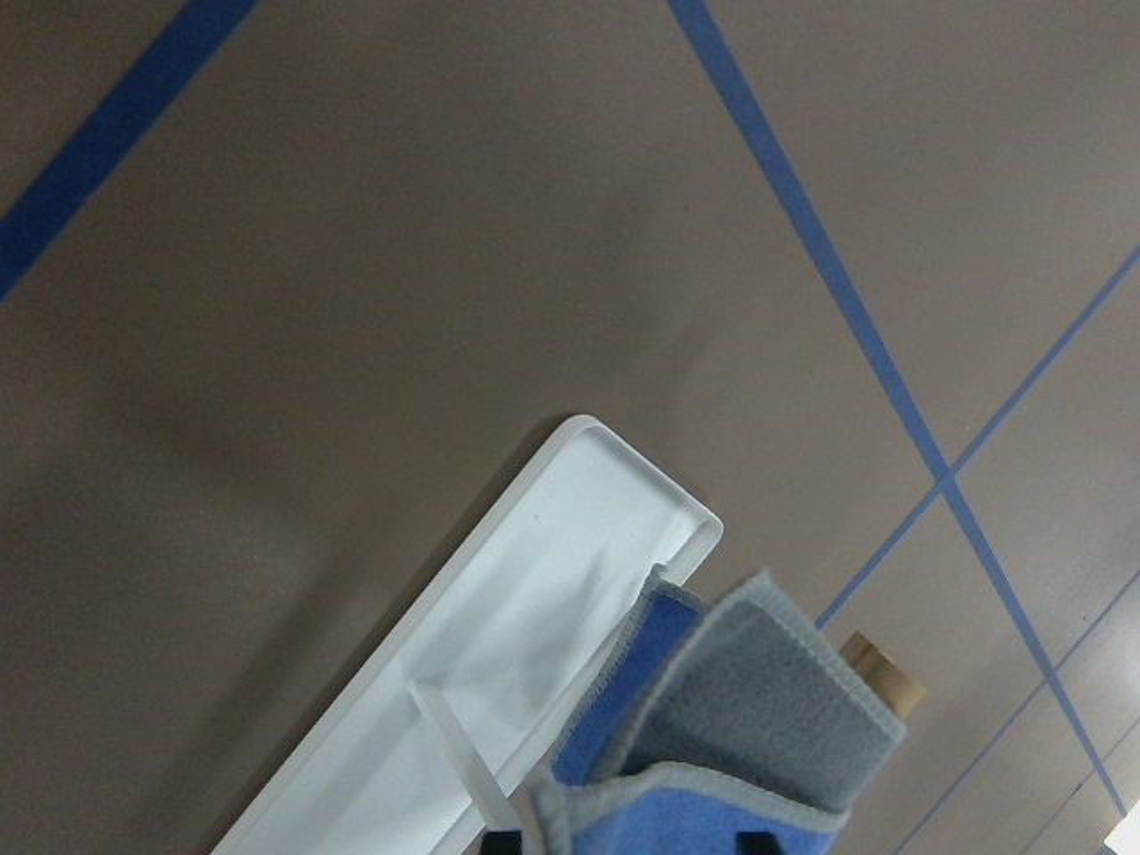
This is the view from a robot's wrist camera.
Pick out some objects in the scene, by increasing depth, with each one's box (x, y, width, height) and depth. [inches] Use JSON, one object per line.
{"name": "brown cardboard roll", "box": [841, 632, 85, 88], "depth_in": 8.5}
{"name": "white plastic tray", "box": [214, 415, 509, 440], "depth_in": 13.0}

